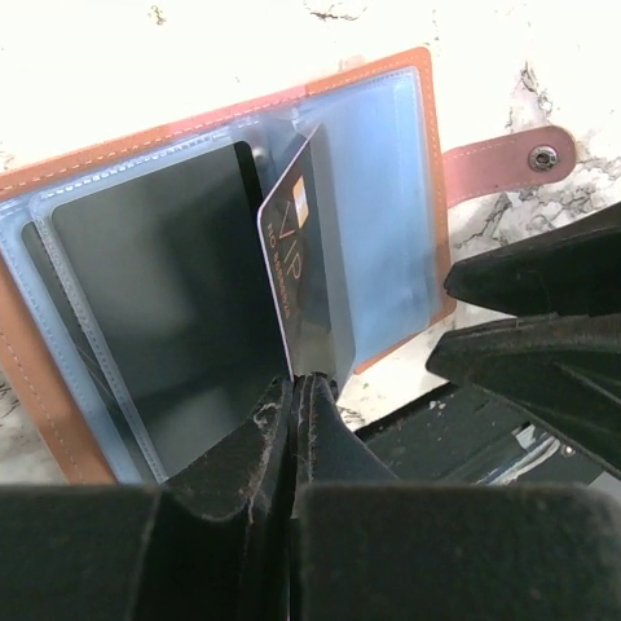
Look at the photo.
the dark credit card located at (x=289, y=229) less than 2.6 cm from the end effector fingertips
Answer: No
